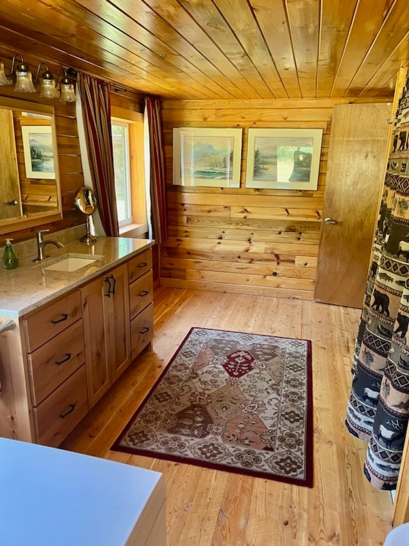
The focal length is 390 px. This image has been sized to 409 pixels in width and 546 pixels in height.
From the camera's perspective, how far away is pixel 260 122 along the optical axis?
4000mm

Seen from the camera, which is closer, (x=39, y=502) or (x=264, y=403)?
(x=39, y=502)

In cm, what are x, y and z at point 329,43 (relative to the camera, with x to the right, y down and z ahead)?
(64, -118, 200)

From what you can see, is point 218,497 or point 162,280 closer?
point 218,497

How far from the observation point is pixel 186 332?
138 inches

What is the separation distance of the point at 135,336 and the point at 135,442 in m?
0.81

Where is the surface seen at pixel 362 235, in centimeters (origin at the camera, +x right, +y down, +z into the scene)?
(158, -37, 389)

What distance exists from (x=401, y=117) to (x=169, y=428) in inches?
79.0

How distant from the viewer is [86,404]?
2.17 metres

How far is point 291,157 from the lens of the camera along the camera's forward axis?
3986 millimetres

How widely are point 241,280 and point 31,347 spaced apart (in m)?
3.08

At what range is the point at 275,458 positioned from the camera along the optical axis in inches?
80.7

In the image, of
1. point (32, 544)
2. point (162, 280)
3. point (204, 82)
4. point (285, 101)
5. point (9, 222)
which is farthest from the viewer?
point (162, 280)

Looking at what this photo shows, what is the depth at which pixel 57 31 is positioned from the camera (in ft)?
6.26

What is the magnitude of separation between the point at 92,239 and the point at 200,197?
178 cm

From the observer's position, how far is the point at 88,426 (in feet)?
7.43

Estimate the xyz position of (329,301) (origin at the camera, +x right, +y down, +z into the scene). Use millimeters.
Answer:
(1343, 304, 4164)

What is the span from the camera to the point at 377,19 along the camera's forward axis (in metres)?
1.66

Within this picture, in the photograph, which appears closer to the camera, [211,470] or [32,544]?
[32,544]

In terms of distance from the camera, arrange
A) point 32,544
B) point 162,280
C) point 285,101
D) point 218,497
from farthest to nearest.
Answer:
1. point 162,280
2. point 285,101
3. point 218,497
4. point 32,544

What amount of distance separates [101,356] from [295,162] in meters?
2.81

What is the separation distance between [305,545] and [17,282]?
1761mm

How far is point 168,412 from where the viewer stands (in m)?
2.39
